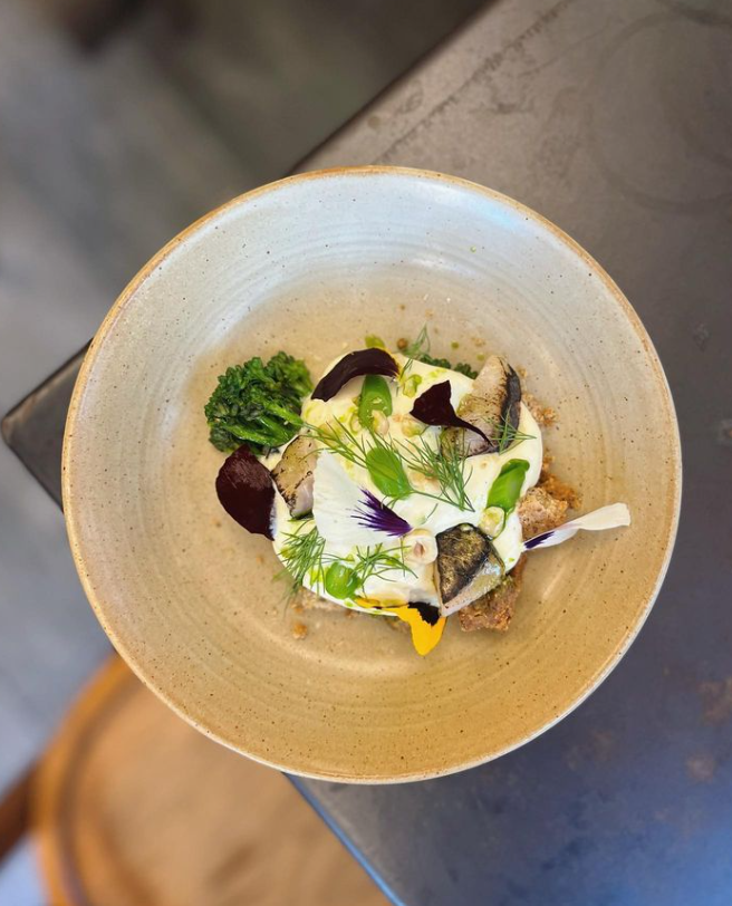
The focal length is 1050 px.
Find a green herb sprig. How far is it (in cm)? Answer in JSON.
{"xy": [397, 462], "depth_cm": 39.0}
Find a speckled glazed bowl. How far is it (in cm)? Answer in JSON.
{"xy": [323, 310], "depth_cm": 42.2}
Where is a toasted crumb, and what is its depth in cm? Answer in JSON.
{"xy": [494, 605], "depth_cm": 39.4}
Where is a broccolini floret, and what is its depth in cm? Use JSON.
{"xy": [258, 404], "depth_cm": 40.4}
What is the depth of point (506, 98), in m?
0.442
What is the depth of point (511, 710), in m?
0.386
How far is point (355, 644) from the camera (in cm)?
41.2
